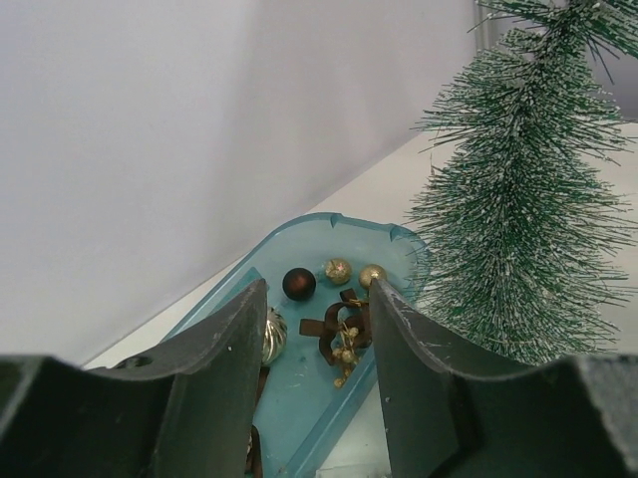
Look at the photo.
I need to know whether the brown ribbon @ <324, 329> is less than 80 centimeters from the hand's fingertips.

yep

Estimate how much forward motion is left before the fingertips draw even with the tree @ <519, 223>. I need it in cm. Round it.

~5 centimeters

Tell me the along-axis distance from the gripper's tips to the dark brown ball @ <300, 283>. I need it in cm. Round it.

~22 centimeters

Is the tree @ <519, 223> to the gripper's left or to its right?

right

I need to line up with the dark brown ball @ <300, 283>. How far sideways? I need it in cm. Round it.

3 centimeters left

